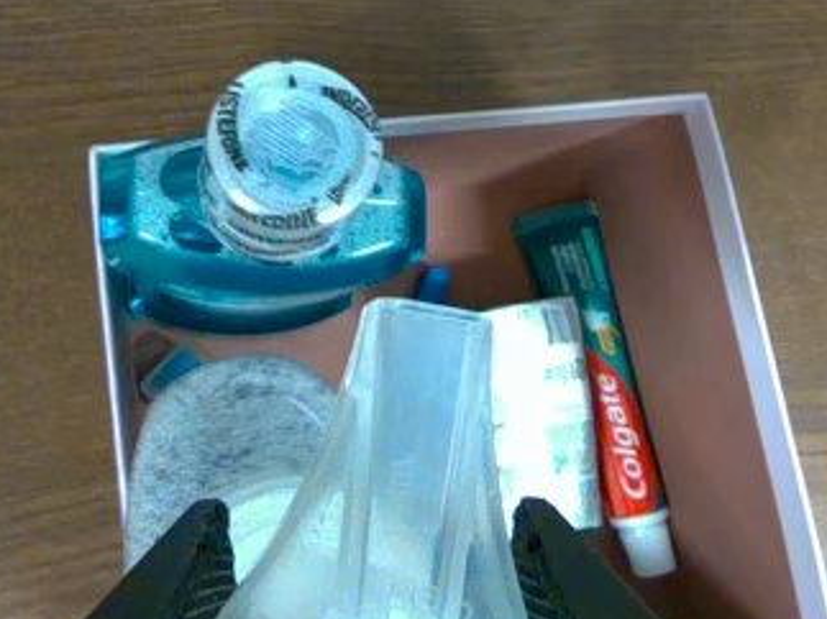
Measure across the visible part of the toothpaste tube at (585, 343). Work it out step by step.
Physical size ≈ 14.4 cm
Opposite edges: (553, 211), (644, 576)
Apparent size = √((644 − 553)² + (576 − 211)²) = 376 px
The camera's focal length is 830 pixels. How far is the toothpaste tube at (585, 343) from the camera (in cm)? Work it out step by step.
Depth = focal length × physical size / apparent size = 830 × 14.4 / 376 = 31.8 cm
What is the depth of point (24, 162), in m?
0.31
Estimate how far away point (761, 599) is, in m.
0.26
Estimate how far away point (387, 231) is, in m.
0.19
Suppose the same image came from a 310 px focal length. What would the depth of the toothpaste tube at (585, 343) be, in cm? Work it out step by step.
Depth = focal length × physical size / apparent size = 310 × 14.4 / 376 = 11.9 cm
